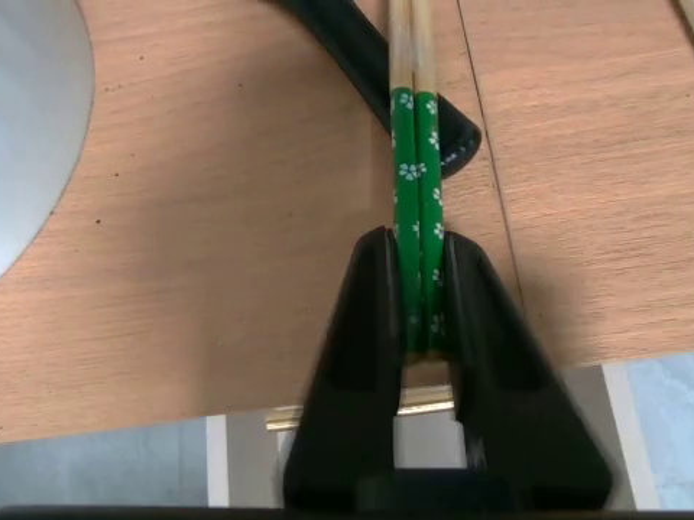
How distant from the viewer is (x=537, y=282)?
0.486 ft

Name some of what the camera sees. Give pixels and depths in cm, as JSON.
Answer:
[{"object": "black utensil handle", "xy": [383, 87], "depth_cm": 16.8}]

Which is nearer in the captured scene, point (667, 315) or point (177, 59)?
point (667, 315)

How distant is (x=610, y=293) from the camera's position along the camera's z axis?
144mm

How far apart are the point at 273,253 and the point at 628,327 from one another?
0.119m

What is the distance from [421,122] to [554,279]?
0.066m

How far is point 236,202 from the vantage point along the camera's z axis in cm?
17.7

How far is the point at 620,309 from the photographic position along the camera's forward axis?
14.2cm

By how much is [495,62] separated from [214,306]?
0.135 meters

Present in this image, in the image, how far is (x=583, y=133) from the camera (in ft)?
0.517

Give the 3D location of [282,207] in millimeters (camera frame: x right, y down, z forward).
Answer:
(-23, -19, 174)

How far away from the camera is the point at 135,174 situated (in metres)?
0.190

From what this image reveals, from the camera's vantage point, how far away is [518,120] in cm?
16.3

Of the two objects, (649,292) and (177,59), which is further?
(177,59)

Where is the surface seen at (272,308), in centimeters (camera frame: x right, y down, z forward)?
(-2.6, 1.7, 16.6)

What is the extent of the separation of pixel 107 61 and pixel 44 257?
0.274ft

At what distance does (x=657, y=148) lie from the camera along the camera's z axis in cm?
15.3
